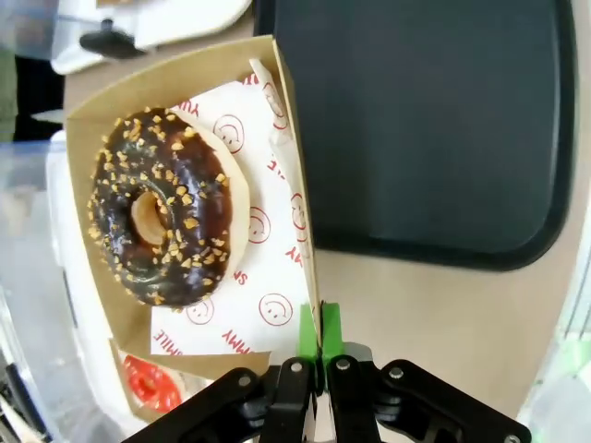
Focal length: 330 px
From where the picture was taken, the black tray at pixel [425, 121] is about 234 mm away.
From where the picture was taken, the dish wall at pixel [186, 85] is about 127 mm away.
From where the picture was taken, the donut at pixel [162, 208] is about 129 mm away.
From where the picture was taken, pixel [206, 373] is about 154 mm away.
From where the picture was taken, pixel [55, 349] is about 372 mm away.
From where the picture was taken, pixel [81, 127] is about 140 mm away.
The camera is separated from pixel [297, 399] by 83 mm.
Between pixel [166, 239] and pixel [301, 430], the object deeper in the scene is pixel [166, 239].
